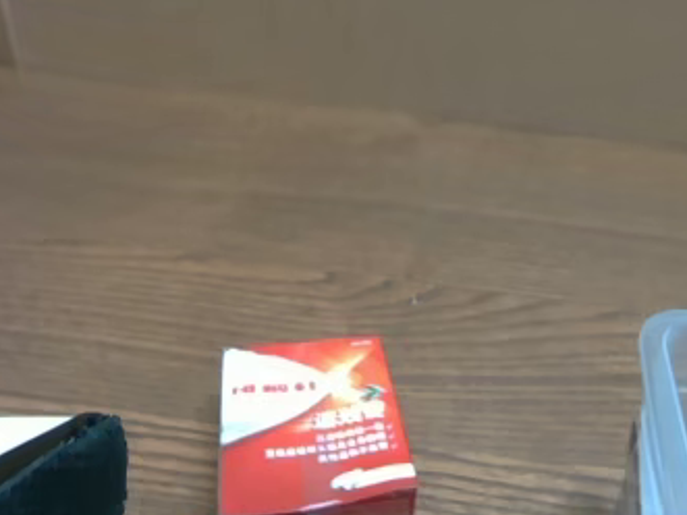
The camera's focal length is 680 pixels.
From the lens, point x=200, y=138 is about 55.3 centimeters away.
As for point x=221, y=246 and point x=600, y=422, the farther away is point x=221, y=246.
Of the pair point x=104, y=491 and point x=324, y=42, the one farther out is point x=324, y=42.
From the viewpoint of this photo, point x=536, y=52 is 55.1 centimeters away.
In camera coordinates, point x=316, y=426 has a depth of 27.5 centimeters.
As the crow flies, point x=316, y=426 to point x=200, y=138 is 33.7 centimeters.
